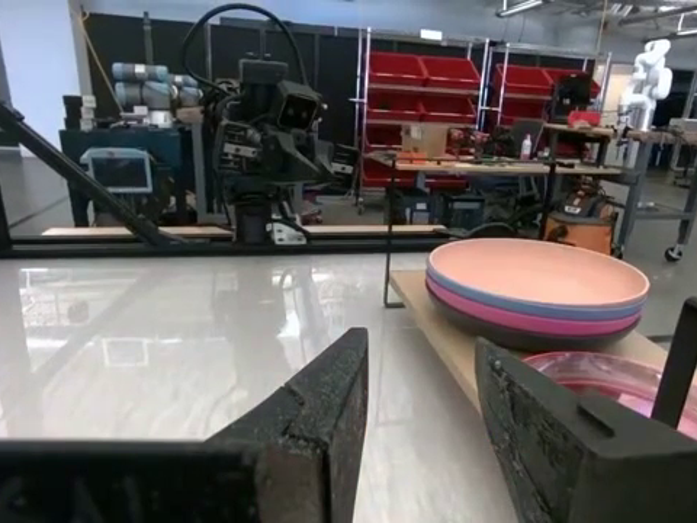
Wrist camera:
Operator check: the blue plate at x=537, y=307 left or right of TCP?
Right
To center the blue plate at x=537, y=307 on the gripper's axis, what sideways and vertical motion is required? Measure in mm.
116mm to the right / 99mm down
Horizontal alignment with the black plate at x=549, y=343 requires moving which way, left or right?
Right
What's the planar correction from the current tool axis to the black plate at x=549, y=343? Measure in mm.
130mm to the right / 132mm down
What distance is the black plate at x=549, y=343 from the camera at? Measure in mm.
368mm
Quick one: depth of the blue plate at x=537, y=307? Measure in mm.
355mm
